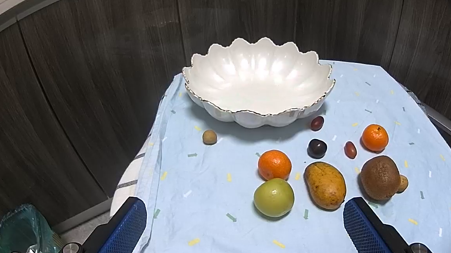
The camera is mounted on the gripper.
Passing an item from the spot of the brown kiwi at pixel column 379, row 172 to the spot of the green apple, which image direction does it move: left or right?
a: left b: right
a: left
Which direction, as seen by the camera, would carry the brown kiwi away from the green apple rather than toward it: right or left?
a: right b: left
a: right
